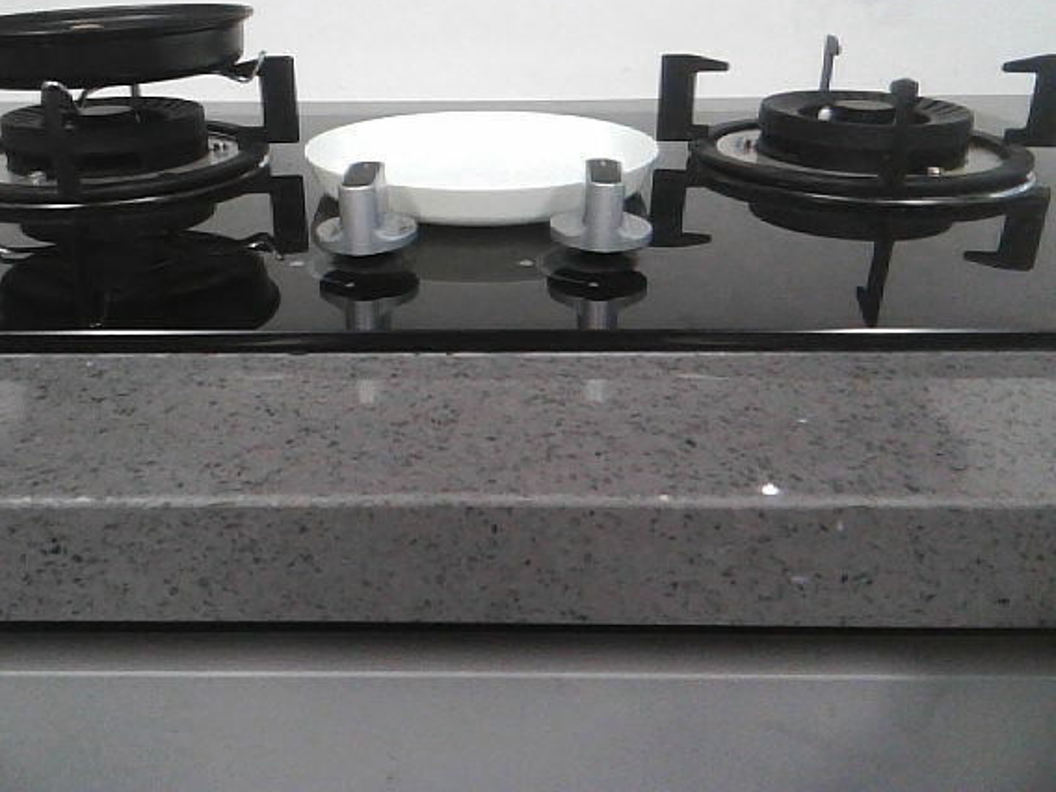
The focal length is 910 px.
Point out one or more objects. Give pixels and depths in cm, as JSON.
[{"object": "white round plate", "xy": [478, 168], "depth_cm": 27.1}, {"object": "black frying pan", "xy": [188, 43], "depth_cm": 46.1}, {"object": "black glass gas cooktop", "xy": [592, 276], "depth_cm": 35.6}]
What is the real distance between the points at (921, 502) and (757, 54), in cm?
62.2
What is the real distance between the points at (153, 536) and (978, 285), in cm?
82.0
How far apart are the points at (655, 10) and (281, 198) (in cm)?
38.7
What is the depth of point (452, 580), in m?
0.241
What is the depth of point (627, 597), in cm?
24.3
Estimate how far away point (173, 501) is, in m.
0.236
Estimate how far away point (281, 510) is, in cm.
23.6
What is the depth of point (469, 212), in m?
0.405
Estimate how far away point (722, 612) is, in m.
0.244
